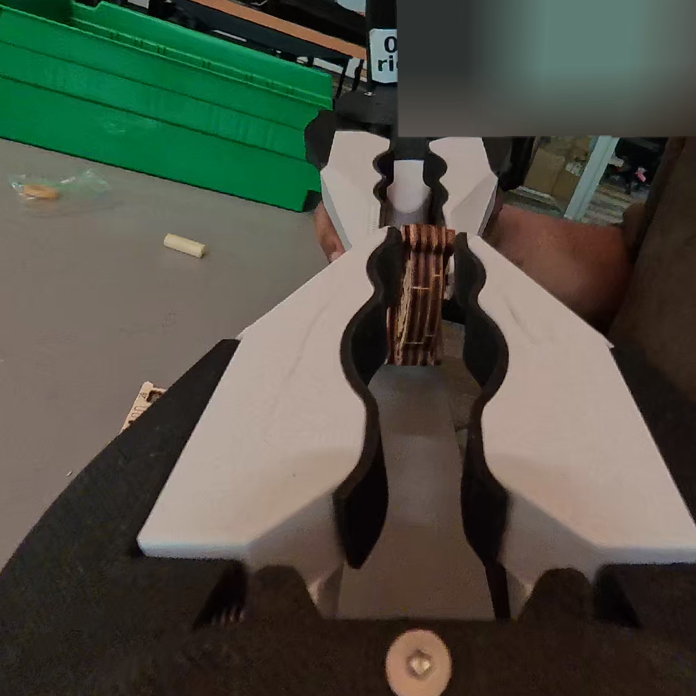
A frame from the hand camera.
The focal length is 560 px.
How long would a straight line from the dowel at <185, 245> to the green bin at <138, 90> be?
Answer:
6.2 in
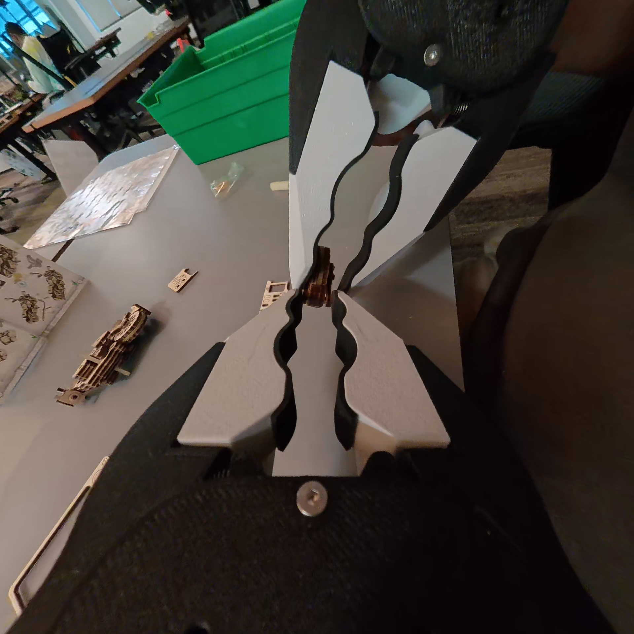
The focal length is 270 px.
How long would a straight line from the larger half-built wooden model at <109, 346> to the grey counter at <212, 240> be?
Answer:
6.2 in
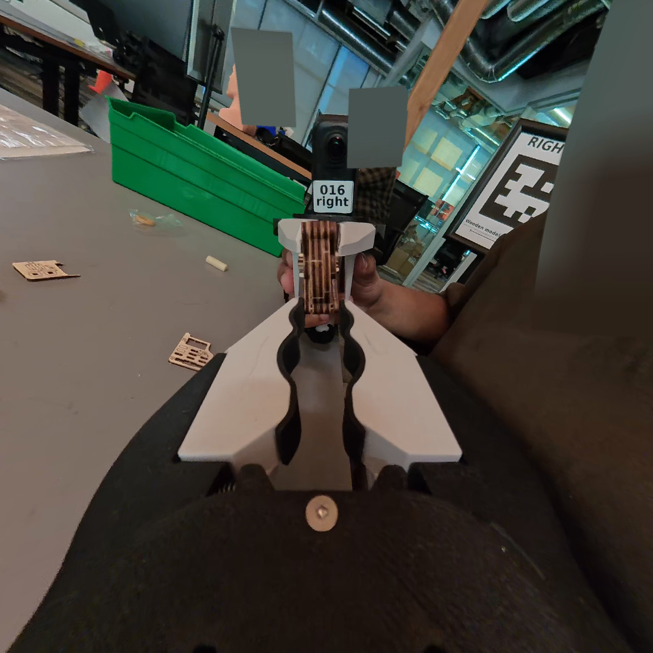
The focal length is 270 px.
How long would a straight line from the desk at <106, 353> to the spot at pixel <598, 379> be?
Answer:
12.2 in
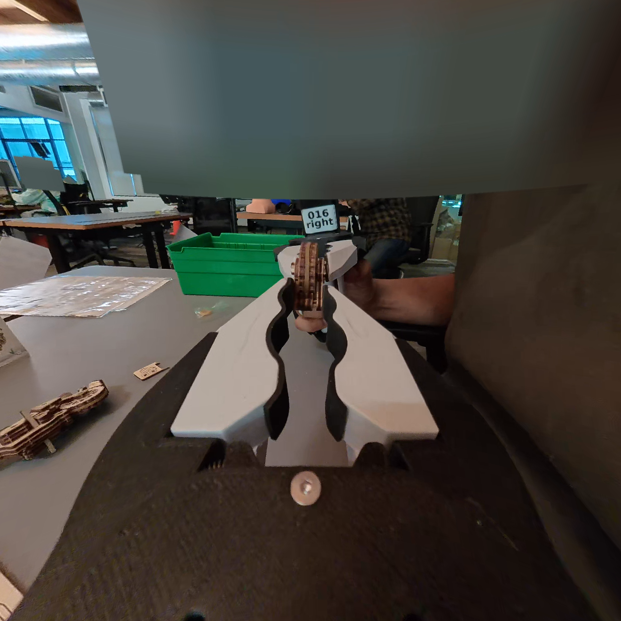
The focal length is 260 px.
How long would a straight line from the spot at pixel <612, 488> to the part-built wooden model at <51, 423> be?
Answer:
14.2 in
